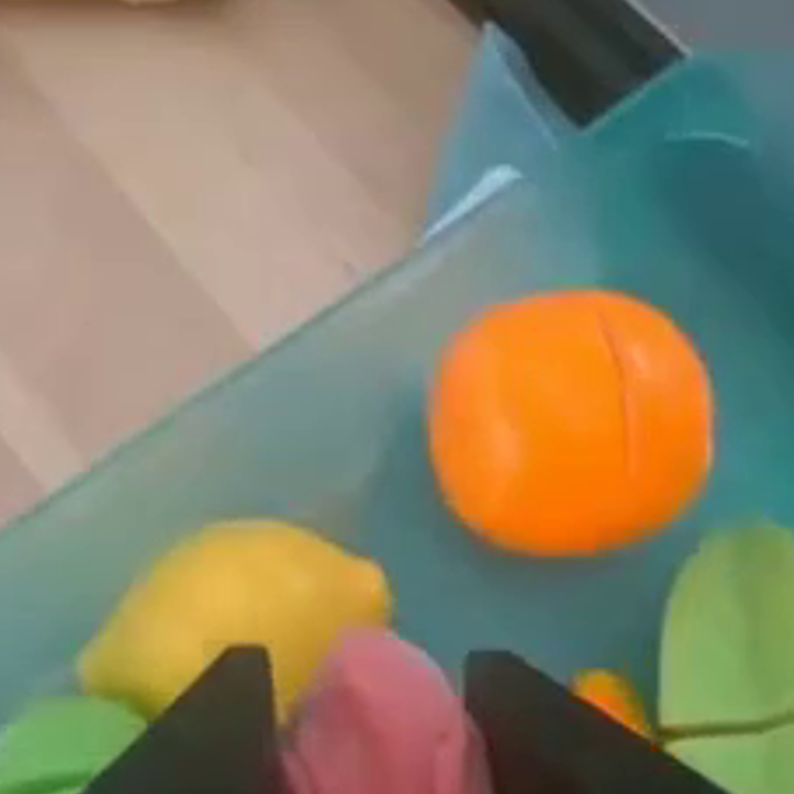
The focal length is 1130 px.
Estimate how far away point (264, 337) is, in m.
0.272
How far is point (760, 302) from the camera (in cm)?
24.6
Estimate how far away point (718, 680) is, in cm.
20.6
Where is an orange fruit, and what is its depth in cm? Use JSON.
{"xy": [575, 383], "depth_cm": 20.8}
